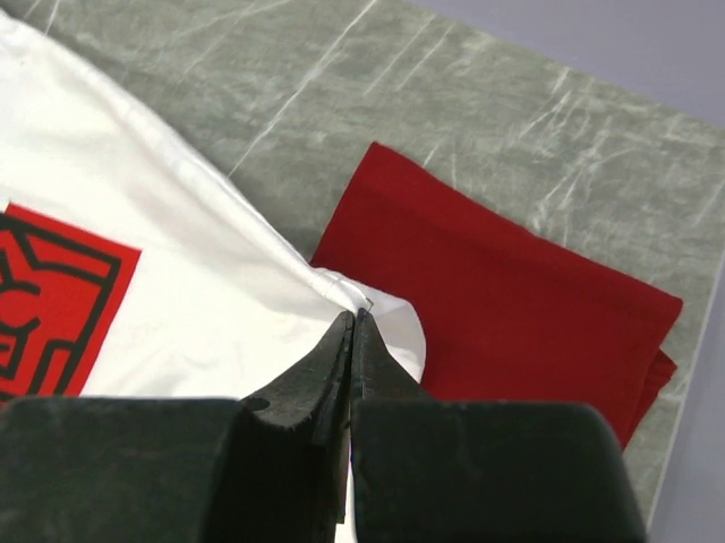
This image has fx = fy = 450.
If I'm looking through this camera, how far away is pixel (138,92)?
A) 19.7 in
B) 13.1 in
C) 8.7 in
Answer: B
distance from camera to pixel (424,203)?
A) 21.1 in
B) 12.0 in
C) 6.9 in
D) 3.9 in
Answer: B
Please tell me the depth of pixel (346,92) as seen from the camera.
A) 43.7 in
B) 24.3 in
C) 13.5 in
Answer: C
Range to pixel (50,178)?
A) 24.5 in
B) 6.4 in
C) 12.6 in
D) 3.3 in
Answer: C
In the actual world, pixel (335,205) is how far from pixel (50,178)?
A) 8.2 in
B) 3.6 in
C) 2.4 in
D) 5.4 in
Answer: A
